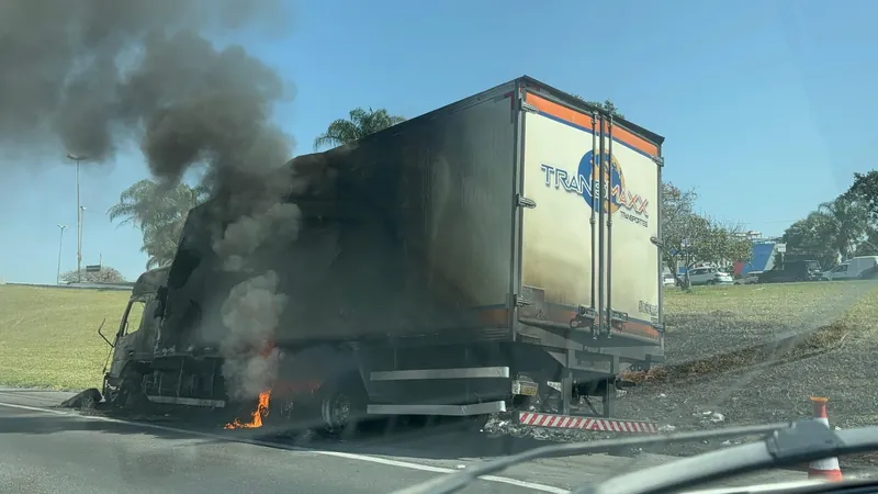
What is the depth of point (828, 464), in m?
2.303
